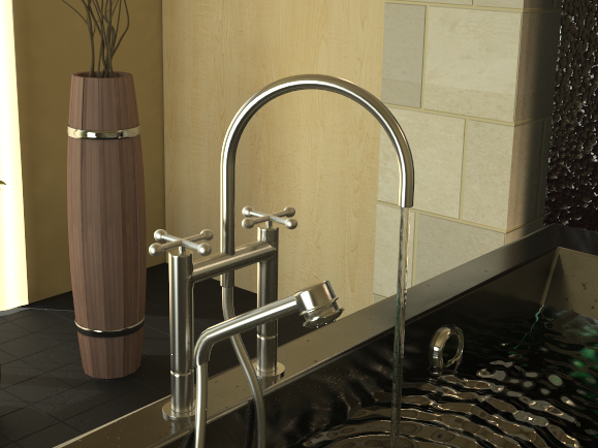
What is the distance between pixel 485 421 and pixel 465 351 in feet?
0.86

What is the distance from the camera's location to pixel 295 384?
1.37 metres

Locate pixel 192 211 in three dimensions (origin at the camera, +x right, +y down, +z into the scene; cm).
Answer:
(-45, -6, 396)

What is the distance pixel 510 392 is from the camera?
5.15 feet

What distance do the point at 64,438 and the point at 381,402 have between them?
1.43 meters

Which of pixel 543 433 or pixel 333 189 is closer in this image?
pixel 543 433

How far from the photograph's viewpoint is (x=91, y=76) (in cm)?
283

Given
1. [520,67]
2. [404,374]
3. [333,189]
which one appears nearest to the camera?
[404,374]

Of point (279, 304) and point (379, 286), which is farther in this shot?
point (379, 286)

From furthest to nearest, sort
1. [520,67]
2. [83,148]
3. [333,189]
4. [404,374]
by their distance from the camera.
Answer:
1. [333,189]
2. [83,148]
3. [520,67]
4. [404,374]

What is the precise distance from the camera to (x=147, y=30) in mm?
3805

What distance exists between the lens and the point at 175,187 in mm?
4005

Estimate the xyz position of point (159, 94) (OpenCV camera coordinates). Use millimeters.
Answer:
(-590, -552, 3926)

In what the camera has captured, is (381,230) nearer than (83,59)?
Yes

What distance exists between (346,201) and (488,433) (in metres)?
1.98

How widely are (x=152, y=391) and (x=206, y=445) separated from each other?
1.76 meters

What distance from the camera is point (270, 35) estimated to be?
346 cm

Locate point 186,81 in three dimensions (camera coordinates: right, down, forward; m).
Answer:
(-0.46, -0.59, 3.82)

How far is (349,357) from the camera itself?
1.46 m

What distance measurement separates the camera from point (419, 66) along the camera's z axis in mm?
2644

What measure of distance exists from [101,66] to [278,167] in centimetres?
82

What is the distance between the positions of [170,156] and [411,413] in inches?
105

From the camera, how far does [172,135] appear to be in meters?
3.95
